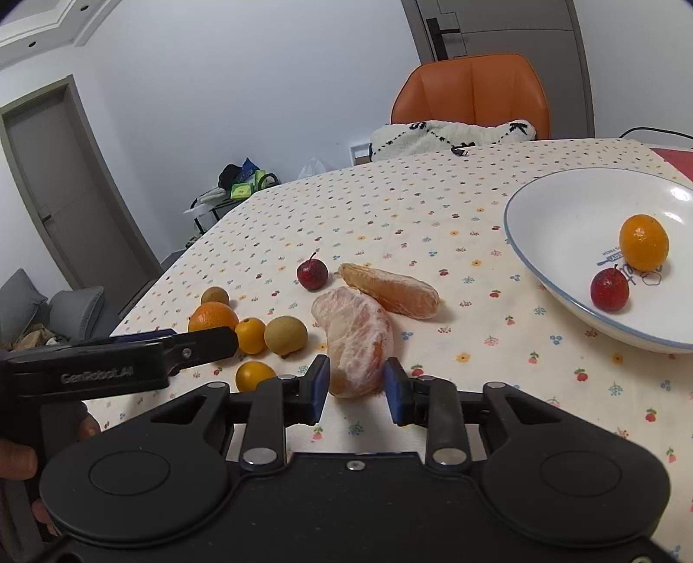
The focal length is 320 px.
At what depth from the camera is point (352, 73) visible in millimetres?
1437

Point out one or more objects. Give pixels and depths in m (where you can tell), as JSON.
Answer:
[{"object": "peeled citrus chunk", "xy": [352, 341], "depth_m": 0.150}, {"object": "white bowl", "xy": [541, 260]}]

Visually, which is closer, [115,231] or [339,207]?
[339,207]

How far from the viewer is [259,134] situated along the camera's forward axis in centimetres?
176.8

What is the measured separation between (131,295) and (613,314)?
2.959m

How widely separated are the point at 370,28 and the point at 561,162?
1.481m

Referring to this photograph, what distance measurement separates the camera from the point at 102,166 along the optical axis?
1.864 m

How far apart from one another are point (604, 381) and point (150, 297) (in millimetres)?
462

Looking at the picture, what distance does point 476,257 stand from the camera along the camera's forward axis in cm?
23.4

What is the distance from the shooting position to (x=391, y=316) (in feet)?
0.690

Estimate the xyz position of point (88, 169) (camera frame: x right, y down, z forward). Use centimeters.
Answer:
(-218.1, -94.6, 183.0)

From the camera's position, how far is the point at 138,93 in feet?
5.467

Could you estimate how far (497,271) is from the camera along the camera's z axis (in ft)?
0.702

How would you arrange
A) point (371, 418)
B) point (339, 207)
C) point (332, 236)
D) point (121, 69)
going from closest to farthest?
point (371, 418) < point (332, 236) < point (339, 207) < point (121, 69)

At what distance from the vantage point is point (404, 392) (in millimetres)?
100

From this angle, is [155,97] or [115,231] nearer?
[155,97]

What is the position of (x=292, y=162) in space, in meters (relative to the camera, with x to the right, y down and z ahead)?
(-0.388, -0.750, 1.845)

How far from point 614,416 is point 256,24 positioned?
2067mm
